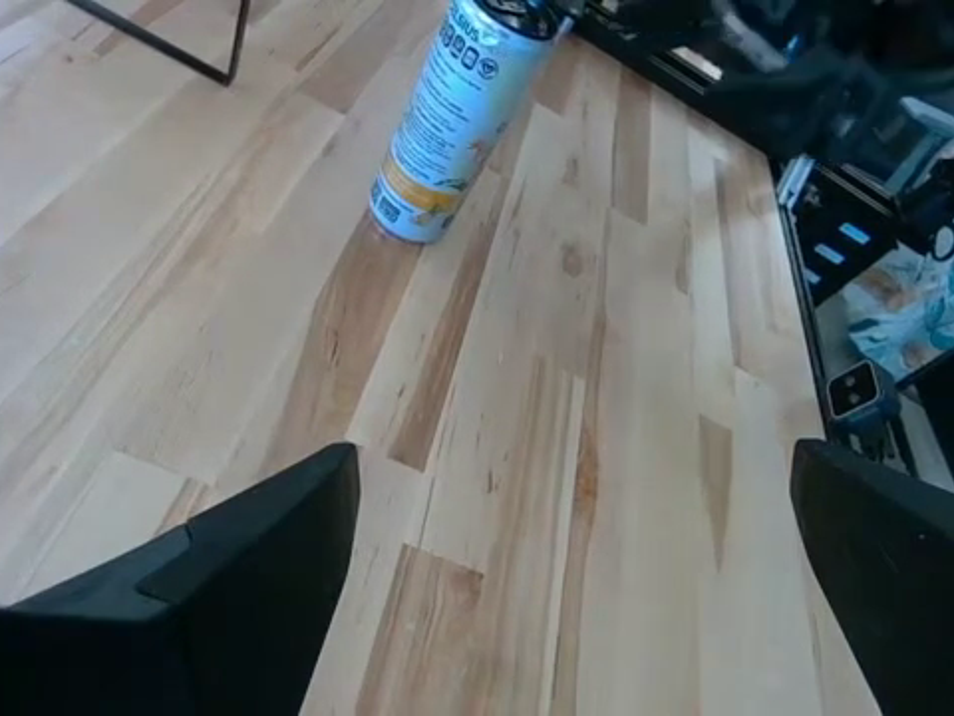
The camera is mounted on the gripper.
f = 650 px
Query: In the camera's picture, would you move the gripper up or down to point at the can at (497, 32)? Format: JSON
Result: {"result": "up"}
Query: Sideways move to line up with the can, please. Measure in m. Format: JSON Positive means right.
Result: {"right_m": -0.02}
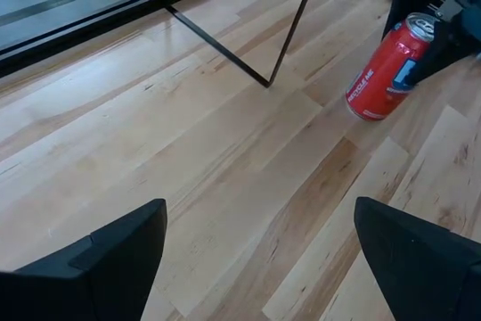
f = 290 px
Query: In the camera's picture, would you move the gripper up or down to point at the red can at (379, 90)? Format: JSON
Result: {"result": "up"}
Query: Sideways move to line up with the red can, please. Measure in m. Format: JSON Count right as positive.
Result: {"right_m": 0.16}
